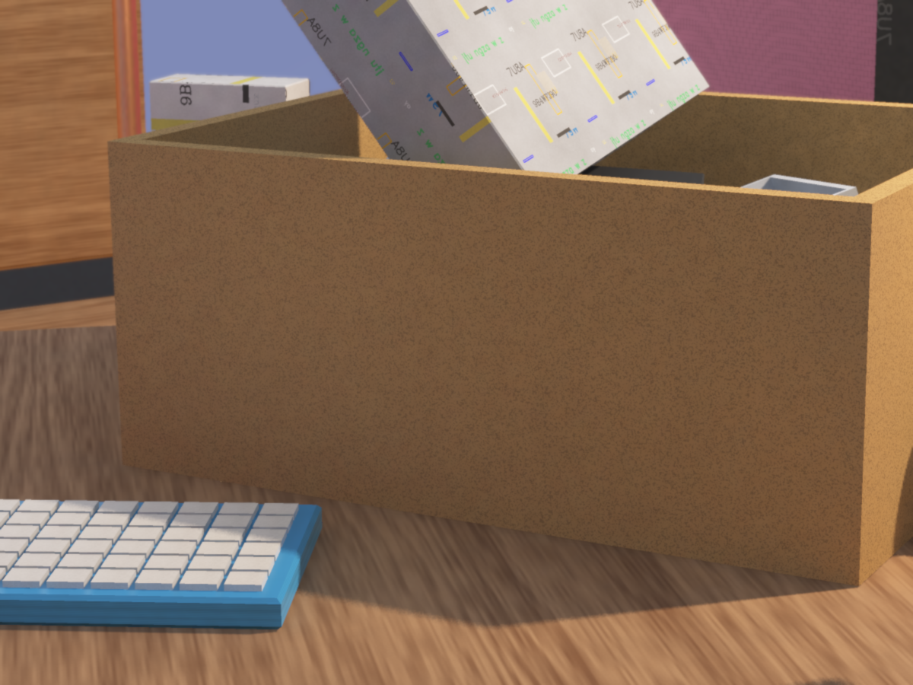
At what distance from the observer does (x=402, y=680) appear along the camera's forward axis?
2.921 ft

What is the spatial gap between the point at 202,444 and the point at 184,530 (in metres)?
0.132

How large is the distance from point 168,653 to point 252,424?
0.743 feet

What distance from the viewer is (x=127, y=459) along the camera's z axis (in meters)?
1.173

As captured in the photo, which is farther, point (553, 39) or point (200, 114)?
point (200, 114)

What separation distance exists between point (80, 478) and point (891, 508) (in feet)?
1.354

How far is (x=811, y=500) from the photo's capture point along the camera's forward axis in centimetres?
99.0

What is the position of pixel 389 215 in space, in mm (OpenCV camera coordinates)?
(-31, -60, 1063)

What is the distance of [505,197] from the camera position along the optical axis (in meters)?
1.031

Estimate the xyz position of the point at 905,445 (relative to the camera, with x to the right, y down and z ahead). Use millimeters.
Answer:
(204, 47, 1026)

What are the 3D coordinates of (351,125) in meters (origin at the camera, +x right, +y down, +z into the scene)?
(-0.061, -0.126, 1.317)

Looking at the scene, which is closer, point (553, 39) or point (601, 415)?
point (601, 415)

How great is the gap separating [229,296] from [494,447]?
0.524 feet

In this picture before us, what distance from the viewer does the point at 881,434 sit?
99.3 centimetres

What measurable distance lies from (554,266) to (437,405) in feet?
0.315

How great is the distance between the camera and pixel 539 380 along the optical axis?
104.3 centimetres

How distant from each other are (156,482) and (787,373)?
345 millimetres

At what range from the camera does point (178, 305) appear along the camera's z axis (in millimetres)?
1136

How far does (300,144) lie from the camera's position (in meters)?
1.271

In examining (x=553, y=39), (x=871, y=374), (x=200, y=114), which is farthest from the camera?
(x=200, y=114)

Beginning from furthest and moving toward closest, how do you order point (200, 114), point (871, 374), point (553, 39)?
point (200, 114) > point (553, 39) > point (871, 374)

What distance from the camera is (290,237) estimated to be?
3.589 ft

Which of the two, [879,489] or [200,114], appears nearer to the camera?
[879,489]
